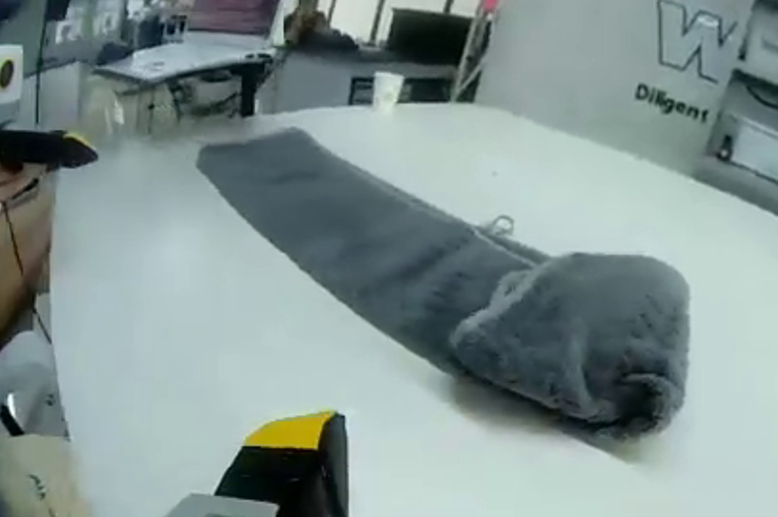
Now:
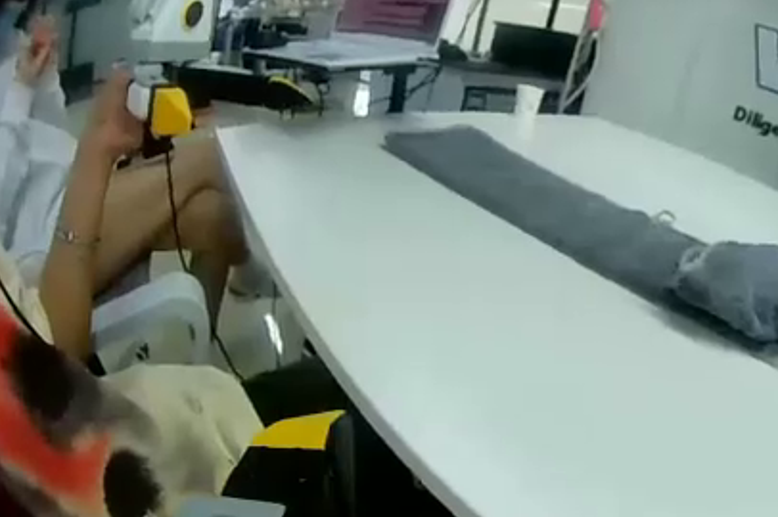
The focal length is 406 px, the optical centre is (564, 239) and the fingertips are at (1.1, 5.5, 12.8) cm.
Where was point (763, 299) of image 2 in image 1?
[601, 354]
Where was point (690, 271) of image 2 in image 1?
[477, 324]
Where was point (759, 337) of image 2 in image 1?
[591, 419]
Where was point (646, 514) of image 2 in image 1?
out of view
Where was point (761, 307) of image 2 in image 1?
[596, 368]
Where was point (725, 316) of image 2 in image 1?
[530, 393]
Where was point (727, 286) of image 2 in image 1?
[532, 344]
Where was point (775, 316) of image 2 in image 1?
[617, 382]
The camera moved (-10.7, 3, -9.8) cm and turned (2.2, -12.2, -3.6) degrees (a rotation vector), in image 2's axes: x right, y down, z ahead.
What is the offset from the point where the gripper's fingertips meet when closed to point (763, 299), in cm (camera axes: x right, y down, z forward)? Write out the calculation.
Same point in image 1: (601, 354)
Lens distortion: significant, but it mostly cancels in the depth
Without the rotation = (601, 354) rotated by (-2.2, 12.2, 3.6) degrees = (684, 381)
Disparity in y = 381 − 299 = 82 px
Pixels from centre = 381 − 239 = 142 px
Depth = (focal length × move down − pixels from centre × move ahead) / disparity = (406 × 3 − 142 × (-9.8)) / 82 = (1218 − (-1391.6)) / 82 = 2609.6 / 82 = 31.8 cm
Right of the camera ≈ 17.2 cm
Down from the camera ≈ 5.2 cm
Offset = (right, down, depth) − fingertips = (17.2, 5.2, 31.8) − (1.1, 5.5, 12.8) = (16.1, -0.3, 19.0) cm
Between the fingers? no
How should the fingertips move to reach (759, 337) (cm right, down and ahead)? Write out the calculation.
Same point in image 1: (591, 419)
Lens distortion: significant, but it mostly cancels in the depth
Without the rotation = (591, 419) rotated by (-2.2, 12.2, 3.6) degrees = (669, 449)
Disparity in y = 449 − 337 = 112 px
Pixels from centre = 449 − 239 = 210 px
Depth = (focal length × move down − pixels from centre × move ahead) / disparity = (406 × 3 − 210 × (-9.8)) / 112 = (1218 − (-2058)) / 112 = 3276 / 112 = 29.2 cm
Right of the camera ≈ 15.6 cm
Down from the camera ≈ 7.9 cm
Offset = (right, down, depth) − fingertips = (15.6, 7.9, 29.2) − (1.1, 5.5, 12.8) = (14.5, 2.4, 16.4) cm
Between the fingers? no
